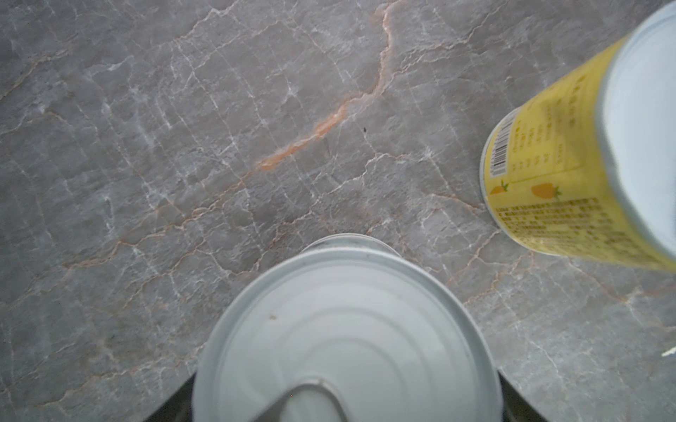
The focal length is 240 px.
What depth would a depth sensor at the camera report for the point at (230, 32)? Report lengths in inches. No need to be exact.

Around 5 inches

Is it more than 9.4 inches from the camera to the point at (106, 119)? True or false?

False

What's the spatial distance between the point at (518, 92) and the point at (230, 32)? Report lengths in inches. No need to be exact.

Around 6 inches

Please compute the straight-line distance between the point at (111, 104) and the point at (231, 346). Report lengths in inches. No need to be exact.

Around 6 inches

